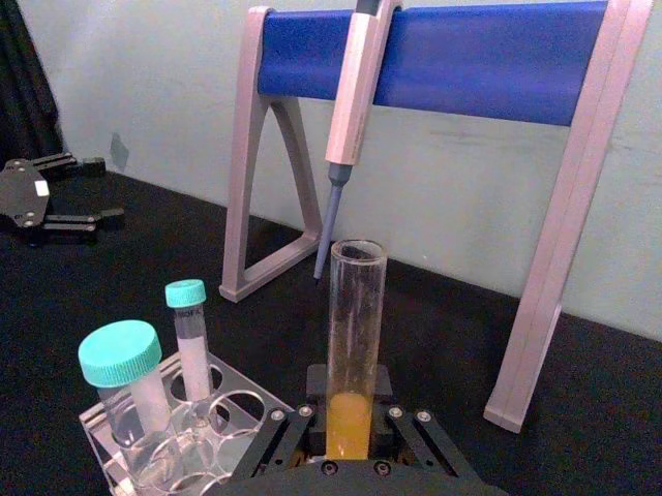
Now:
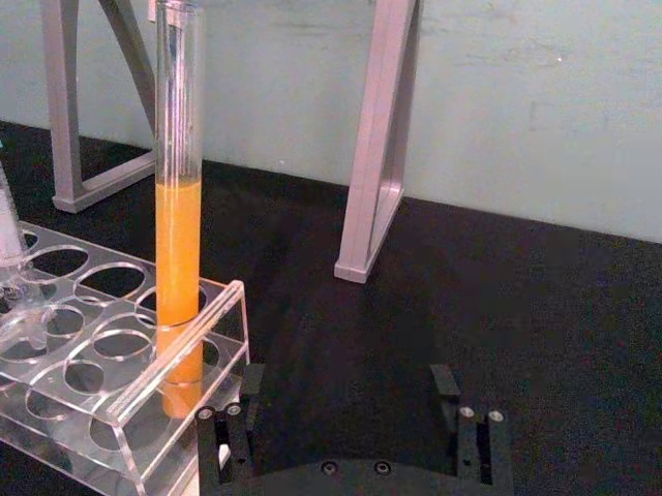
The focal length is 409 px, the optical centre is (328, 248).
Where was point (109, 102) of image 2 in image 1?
[268, 186]
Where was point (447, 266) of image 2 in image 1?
[620, 422]
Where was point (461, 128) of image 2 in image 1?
[642, 250]
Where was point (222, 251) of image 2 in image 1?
hidden
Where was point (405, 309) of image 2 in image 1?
[571, 481]
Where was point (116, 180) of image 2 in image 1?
[271, 269]
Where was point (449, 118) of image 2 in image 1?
[626, 238]
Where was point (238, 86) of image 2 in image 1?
[389, 184]
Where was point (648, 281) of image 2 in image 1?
out of view
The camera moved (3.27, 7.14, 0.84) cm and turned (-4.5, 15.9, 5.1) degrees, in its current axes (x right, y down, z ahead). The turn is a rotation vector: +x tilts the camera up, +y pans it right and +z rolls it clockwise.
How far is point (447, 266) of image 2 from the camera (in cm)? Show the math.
Same point in image 1: (620, 422)
Lens distortion: small
With the camera's turn undone = (620, 422) rotated by (4.5, -15.9, -5.1) degrees = (479, 347)
Shift in y = 347 - 266 = 81 px
Pixels from centre = 347 - 248 = 99 px
Depth = (focal length * move down - pixels from centre * move ahead) / shift = (409 * 7.14 - 99 * 0.84) / 81 = (2920.26 - 83.16) / 81 = 2837.1 / 81 = 35.0 cm
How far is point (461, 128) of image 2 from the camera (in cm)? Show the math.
Same point in image 1: (642, 250)
Lens distortion: small
With the camera's turn undone = (642, 250) rotated by (4.5, -15.9, -5.1) degrees = (489, 200)
Shift in y = 200 - 128 = 72 px
Pixels from centre = 200 - 248 = -48 px
Depth = (focal length * move down - pixels from centre * move ahead) / shift = (409 * 7.14 - (-48) * 0.84) / 72 = (2920.26 - (-40.32)) / 72 = 2960.58 / 72 = 41.1 cm
